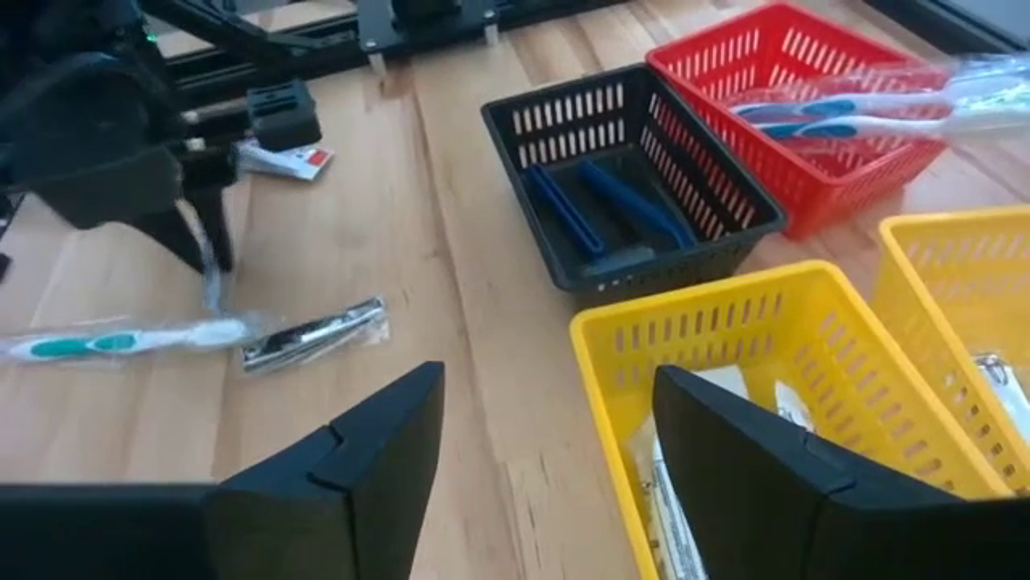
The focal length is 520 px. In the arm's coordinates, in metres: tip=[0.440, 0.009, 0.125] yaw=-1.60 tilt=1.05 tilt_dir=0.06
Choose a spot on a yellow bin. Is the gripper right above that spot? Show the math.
Yellow bin: pixel (781, 321)
Spot straight below the gripper: (584, 546)
Error right in the picture ≈ 0.096 m
Error up in the picture ≈ 0.082 m
Picture right, in the arm's axes = (cos(yaw), sin(yaw)) = (cos(-1.60), sin(-1.60)) = (-0.029, -1.000)
Picture up, in the arm's axes = (-sin(yaw), cos(yaw)) = (1.000, -0.029)
Move = error right × picture right + error up × picture up = 0.096 × (-0.029, -1.000) + 0.082 × (1.000, -0.029) = (0.079, -0.098) m
Goal = tip + move = (0.440, 0.009) + (0.079, -0.098) = (0.519, -0.089) m
Distance to move = √(0.079² + (-0.098)²) = 0.126 m
Lined up (within 0.02 m)? 0.126 ≥ 0.02, so no
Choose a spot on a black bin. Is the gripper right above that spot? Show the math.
Black bin: pixel (613, 120)
Spot straight below the gripper: (584, 546)
Error right in the picture ≈ 0.042 m
Error up in the picture ≈ 0.249 m
Picture right, in the arm's axes = (cos(yaw), sin(yaw)) = (cos(-1.60), sin(-1.60)) = (-0.029, -1.000)
Picture up, in the arm's axes = (-sin(yaw), cos(yaw)) = (1.000, -0.029)
Move = error right × picture right + error up × picture up = 0.042 × (-0.029, -1.000) + 0.249 × (1.000, -0.029) = (0.248, -0.049) m
Goal = tip + move = (0.440, 0.009) + (0.248, -0.049) = (0.688, -0.040) m
Distance to move = √(0.248² + (-0.049)²) = 0.253 m
Lined up (within 0.02 m)? 0.253 ≥ 0.02, so no
